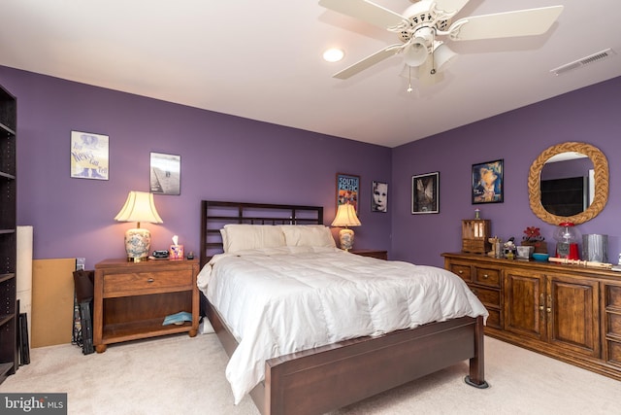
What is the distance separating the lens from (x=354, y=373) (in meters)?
1.63

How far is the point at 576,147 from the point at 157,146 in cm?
446

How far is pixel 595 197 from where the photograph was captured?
9.12ft

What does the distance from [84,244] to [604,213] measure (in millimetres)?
5058

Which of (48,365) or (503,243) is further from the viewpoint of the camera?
(503,243)

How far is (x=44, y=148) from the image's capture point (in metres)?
2.79

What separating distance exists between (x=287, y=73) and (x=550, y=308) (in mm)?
3244

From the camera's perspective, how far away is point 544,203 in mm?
3148

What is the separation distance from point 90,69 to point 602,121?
4831 millimetres

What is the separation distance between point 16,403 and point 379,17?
318cm

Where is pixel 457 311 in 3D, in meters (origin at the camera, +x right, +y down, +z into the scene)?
(1.02, 0.72, 2.02)

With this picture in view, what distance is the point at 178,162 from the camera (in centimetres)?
341

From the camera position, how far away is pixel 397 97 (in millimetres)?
3166

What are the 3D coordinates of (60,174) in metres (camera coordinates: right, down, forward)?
(-2.46, -0.33, 2.86)

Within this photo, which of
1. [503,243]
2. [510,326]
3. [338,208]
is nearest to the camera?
[510,326]

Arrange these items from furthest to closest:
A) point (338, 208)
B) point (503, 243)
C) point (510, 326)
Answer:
1. point (338, 208)
2. point (503, 243)
3. point (510, 326)

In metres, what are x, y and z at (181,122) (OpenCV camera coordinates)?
(-1.53, -1.00, 3.45)

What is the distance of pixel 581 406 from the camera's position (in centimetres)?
191

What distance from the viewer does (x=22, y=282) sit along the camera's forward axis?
249 centimetres

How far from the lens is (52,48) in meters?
2.33

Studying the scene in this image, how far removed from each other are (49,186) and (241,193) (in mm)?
1891

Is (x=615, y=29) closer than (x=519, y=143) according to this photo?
Yes

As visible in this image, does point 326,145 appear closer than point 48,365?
No
